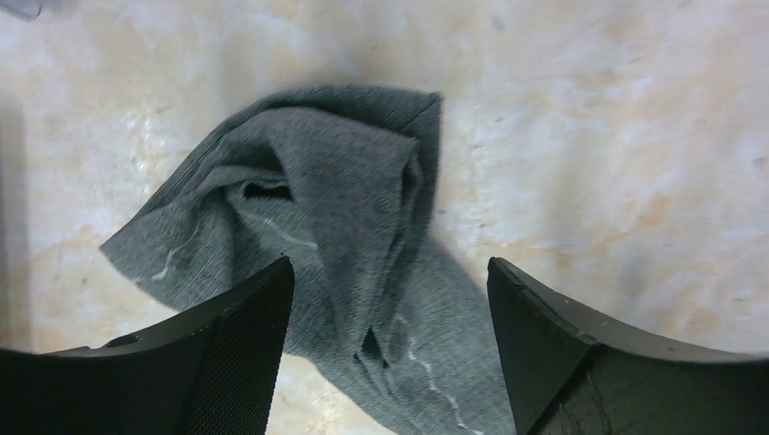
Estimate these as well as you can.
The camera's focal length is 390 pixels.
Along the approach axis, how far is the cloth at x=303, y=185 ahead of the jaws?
around 28 mm
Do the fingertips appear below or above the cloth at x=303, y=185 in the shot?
below
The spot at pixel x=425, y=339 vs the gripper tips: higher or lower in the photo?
lower
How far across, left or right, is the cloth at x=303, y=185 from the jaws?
left by 35 mm
